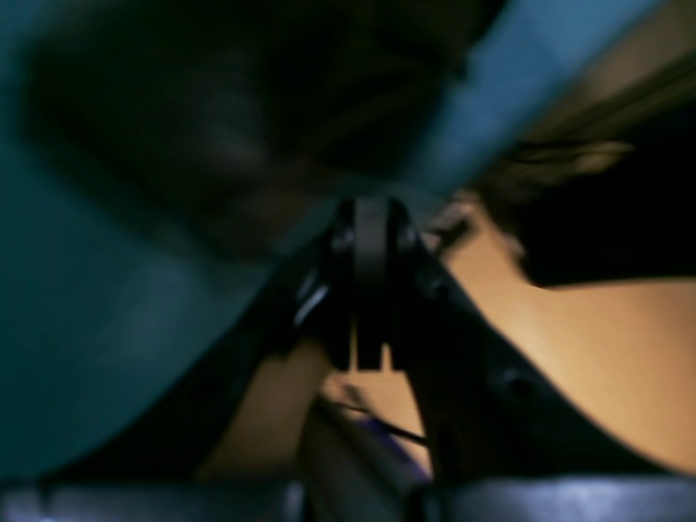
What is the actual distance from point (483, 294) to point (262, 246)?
983 mm

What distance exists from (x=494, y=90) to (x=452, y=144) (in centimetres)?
4.8

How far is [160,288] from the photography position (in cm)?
20.1

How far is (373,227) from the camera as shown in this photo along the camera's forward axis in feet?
0.327

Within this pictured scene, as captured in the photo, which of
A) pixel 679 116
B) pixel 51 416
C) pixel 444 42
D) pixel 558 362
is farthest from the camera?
pixel 558 362

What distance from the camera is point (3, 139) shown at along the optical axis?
0.190 metres

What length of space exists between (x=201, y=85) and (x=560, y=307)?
3.859ft

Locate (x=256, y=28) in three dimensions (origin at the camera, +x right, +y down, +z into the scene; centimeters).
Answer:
(-4.5, -11.6, 20.0)

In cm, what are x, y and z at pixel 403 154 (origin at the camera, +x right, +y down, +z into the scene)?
(3.3, -6.2, 23.0)

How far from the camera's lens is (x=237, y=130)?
19.5 cm

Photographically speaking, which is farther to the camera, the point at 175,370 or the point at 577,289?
the point at 577,289

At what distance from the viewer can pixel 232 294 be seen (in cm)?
20.8

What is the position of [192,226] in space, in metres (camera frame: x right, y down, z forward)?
(-0.079, -0.017, 0.206)

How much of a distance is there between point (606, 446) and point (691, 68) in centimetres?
77.3

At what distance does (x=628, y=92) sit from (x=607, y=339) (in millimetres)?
784

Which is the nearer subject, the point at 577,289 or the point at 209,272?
the point at 209,272

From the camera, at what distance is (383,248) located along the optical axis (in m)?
0.097

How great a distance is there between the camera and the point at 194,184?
193mm

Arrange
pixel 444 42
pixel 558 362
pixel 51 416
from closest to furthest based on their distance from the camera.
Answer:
pixel 51 416 → pixel 444 42 → pixel 558 362

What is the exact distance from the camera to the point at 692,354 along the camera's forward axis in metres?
1.222

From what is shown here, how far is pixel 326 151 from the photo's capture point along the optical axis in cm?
21.1

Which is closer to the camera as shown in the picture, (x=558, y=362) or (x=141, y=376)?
(x=141, y=376)

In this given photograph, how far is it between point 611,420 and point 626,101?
94.5 cm
